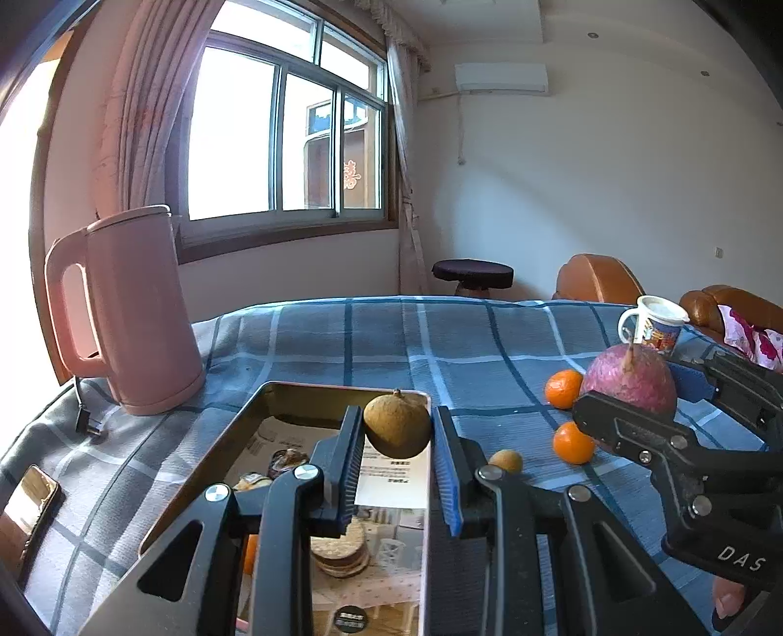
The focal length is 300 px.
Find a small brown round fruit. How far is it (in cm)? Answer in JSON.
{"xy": [398, 431], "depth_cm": 10.5}
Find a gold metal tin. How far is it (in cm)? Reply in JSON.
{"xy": [274, 406], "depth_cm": 26.3}
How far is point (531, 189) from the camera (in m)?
2.08
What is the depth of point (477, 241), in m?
2.46
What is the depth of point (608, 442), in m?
0.09
